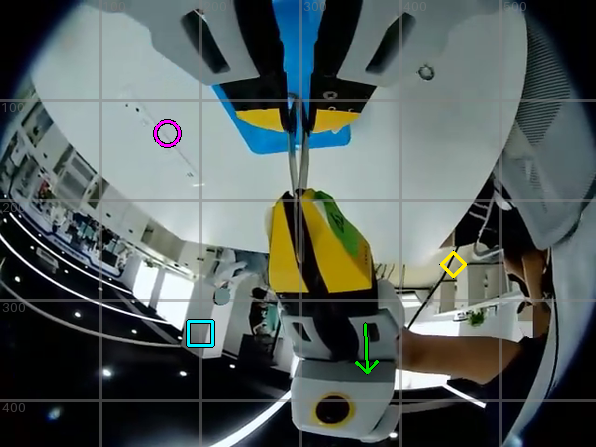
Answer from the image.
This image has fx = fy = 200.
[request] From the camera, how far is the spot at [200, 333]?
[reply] 3.36 metres
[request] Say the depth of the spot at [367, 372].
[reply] 0.10 metres
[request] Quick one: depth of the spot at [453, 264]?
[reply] 2.26 metres
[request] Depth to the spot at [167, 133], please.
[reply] 0.29 metres
